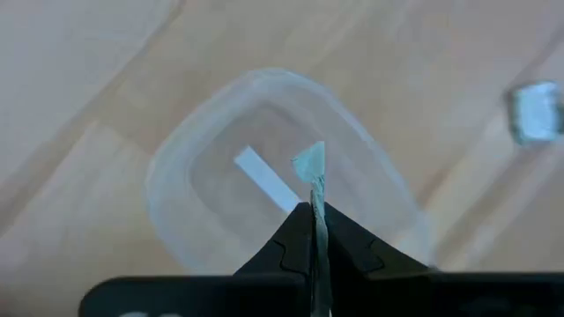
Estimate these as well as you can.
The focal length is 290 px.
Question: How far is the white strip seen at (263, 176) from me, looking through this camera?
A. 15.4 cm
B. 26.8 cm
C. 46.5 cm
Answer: A.

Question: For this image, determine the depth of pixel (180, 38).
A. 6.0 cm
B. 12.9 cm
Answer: B.

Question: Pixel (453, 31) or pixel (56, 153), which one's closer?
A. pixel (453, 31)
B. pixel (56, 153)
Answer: B.

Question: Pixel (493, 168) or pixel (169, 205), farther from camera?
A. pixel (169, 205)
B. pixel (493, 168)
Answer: B.

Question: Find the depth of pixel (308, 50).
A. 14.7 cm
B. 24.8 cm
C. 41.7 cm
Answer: A.

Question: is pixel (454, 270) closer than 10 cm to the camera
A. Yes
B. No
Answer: B.

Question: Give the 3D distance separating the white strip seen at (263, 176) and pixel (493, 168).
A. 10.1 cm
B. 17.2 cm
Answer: B.

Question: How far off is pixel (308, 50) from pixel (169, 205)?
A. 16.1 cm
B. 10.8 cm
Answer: B.

